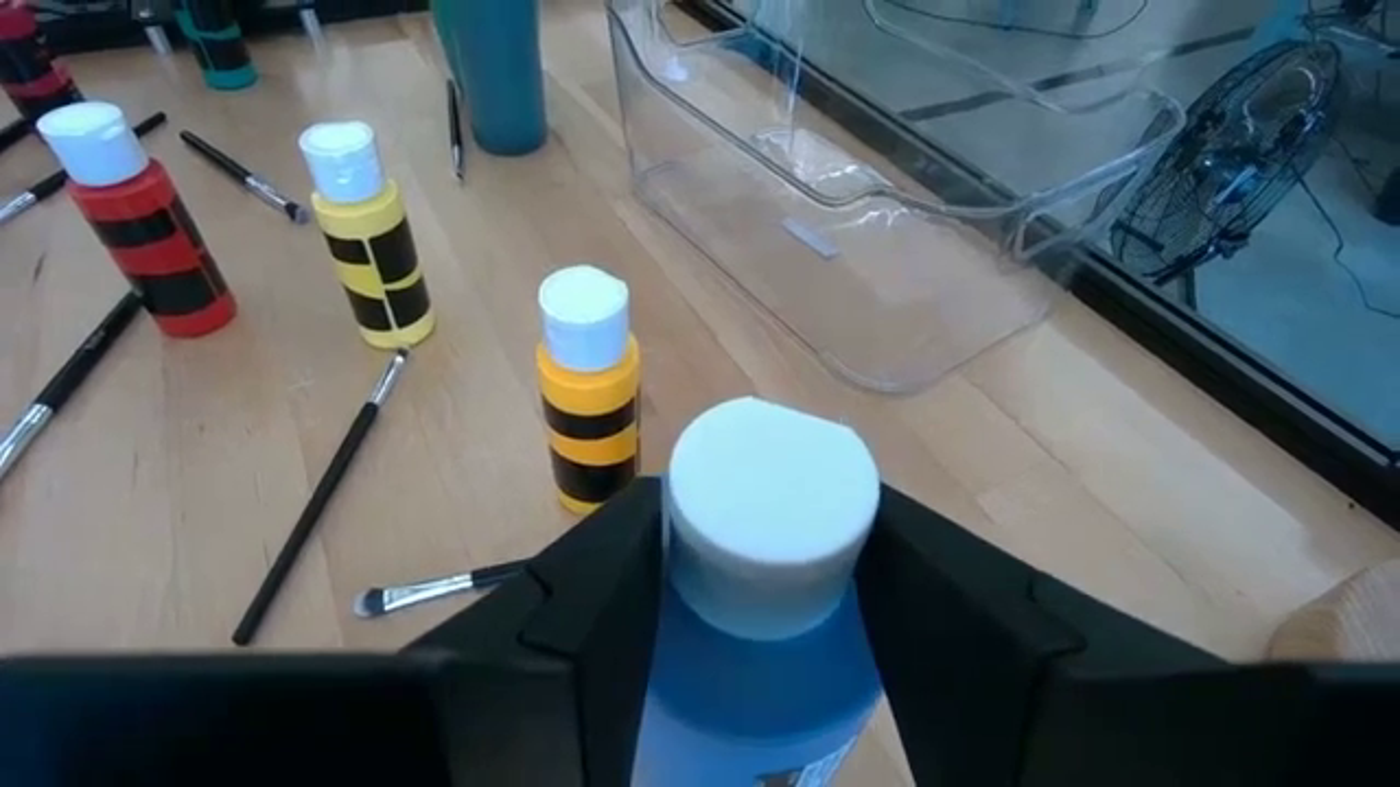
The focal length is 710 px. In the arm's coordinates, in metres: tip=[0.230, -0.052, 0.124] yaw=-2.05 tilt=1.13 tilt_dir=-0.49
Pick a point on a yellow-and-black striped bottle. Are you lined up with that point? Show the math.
Yellow-and-black striped bottle: at (585, 394)
Spot straight below the gripper: (765, 507)
Gap right in the picture ~ -0.044 m
Gap up in the picture ~ 0.091 m
Picture right, in the arm's axes = (cos(yaw), sin(yaw)) = (cos(-2.05), sin(-2.05)) = (-0.461, -0.887)
Picture up, in the arm's axes = (-sin(yaw), cos(yaw)) = (0.887, -0.461)
Move = gap right * picture right + gap up * picture up = -0.044 * (-0.461, -0.887) + 0.091 * (0.887, -0.461) = (0.101, -0.003) m
New position = tip + move = (0.230, -0.052) + (0.101, -0.003) = (0.331, -0.055) m
Distance to move = sqrt(0.101**2 + (-0.003)**2) = 0.101 m
Lined up (within 0.02 m)? 0.101 >= 0.02, so no
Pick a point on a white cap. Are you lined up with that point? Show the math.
White cap: at (764, 514)
Spot straight below the gripper: (765, 507)
Gap right in the picture ~ -0.002 m
Gap up in the picture ~ -0.013 m
Picture right, in the arm's axes = (cos(yaw), sin(yaw)) = (cos(-2.05), sin(-2.05)) = (-0.461, -0.887)
Picture up, in the arm's axes = (-sin(yaw), cos(yaw)) = (0.887, -0.461)
Move = gap right * picture right + gap up * picture up = -0.002 * (-0.461, -0.887) + (-0.013) * (0.887, -0.461) = (-0.011, 0.008) m
New position = tip + move = (0.230, -0.052) + (-0.011, 0.008) = (0.219, -0.044) m
Distance to move = sqrt((-0.011)**2 + 0.008**2) = 0.014 m
Lined up (within 0.02 m)? 0.014 < 0.02, so yes
